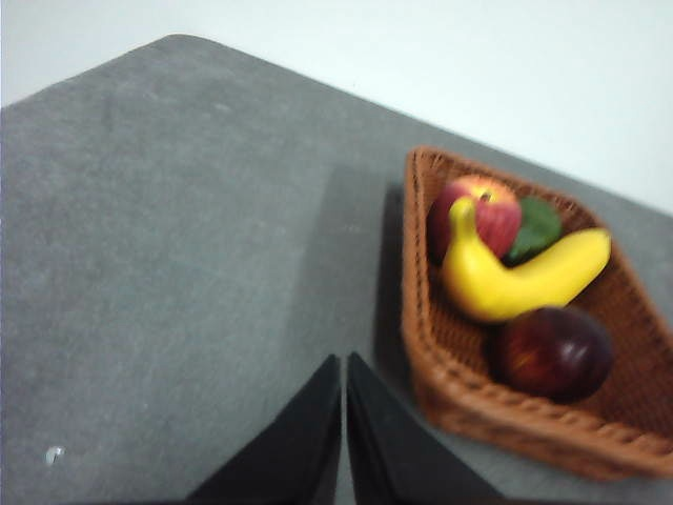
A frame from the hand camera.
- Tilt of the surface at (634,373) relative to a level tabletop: 67 deg
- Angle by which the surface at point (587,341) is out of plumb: 58 deg
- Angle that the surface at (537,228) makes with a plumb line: 62 deg
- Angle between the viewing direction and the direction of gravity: 55 deg
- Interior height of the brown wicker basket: 54 millimeters
